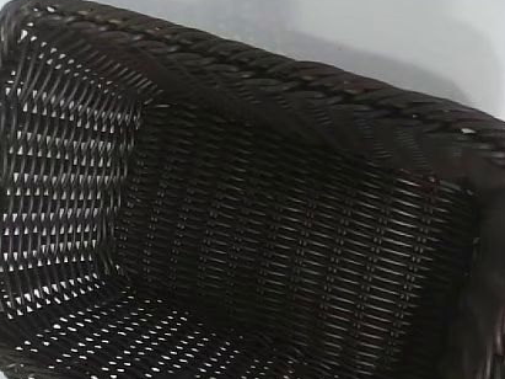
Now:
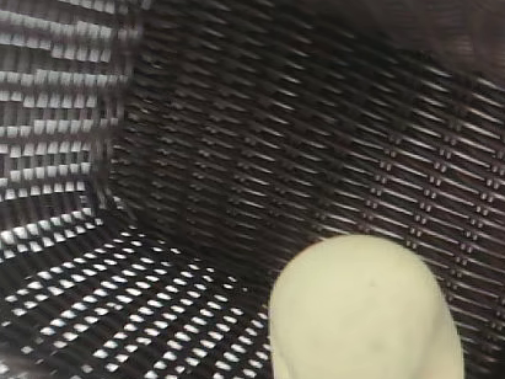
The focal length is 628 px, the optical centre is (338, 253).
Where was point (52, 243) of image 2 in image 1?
[69, 297]
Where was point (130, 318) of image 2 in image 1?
[127, 346]
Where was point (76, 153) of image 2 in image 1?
[88, 232]
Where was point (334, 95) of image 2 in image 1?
[270, 178]
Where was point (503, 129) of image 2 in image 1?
[382, 193]
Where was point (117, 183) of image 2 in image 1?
[117, 254]
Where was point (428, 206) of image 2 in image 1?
[339, 250]
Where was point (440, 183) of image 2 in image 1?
[345, 233]
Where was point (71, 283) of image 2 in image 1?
[84, 324]
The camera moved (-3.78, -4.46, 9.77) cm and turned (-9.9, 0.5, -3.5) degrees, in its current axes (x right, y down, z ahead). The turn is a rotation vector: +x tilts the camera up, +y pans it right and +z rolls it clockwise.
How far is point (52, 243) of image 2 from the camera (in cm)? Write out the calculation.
Match in image 1: (69, 297)
Lens distortion: small
Corrected for the turn = (69, 297) rotated by (9.9, -0.5, 3.5) degrees = (62, 171)
Shift in y = 171 − 243 = -72 px
Pixels from centre = 171 − 253 = -82 px
Depth = (focal length × move down − pixels from centre × move ahead) / shift = (628 × (-4.46) − (-82) × 9.77) / (-72) = (-2800.88 − (-801.14)) / (-72) = -1999.74 / (-72) = 27.8 cm
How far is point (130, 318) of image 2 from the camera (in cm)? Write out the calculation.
Match in image 1: (127, 346)
Lens distortion: small
Corrected for the turn = (127, 346) rotated by (9.9, -0.5, 3.5) degrees = (121, 224)
Shift in y = 224 − 318 = -94 px
Pixels from centre = 224 − 253 = -29 px
Depth = (focal length × move down − pixels from centre × move ahead) / shift = (628 × (-4.46) − (-29) × 9.77) / (-94) = (-2800.88 − (-283.33)) / (-94) = -2517.55 / (-94) = 26.8 cm
